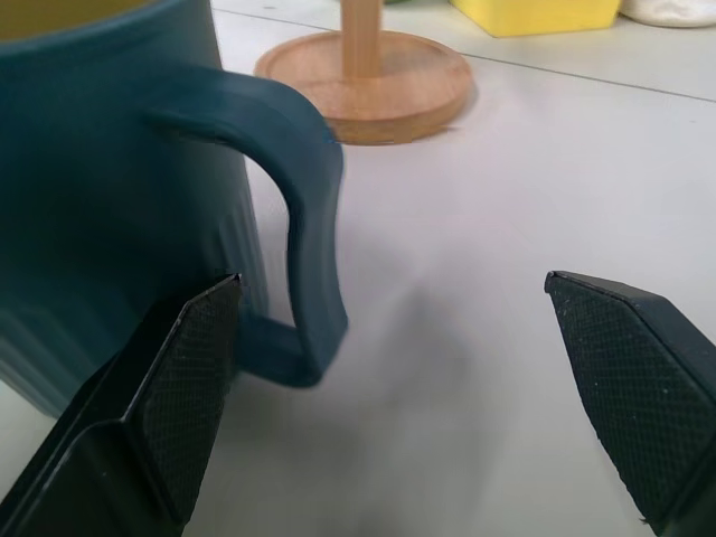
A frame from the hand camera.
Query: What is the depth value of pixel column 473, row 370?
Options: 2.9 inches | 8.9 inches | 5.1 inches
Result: 5.1 inches
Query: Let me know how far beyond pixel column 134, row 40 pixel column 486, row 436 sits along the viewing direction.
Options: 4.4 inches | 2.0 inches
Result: 2.0 inches
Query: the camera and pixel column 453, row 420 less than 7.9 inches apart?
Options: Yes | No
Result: Yes
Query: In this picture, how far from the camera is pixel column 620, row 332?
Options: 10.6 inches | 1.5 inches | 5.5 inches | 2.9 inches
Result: 2.9 inches
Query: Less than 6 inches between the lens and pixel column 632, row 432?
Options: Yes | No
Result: Yes
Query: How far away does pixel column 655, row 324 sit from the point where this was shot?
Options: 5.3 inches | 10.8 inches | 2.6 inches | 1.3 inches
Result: 2.6 inches
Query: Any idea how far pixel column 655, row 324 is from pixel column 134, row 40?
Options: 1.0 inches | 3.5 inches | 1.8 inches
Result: 3.5 inches
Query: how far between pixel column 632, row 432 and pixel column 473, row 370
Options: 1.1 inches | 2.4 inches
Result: 2.4 inches
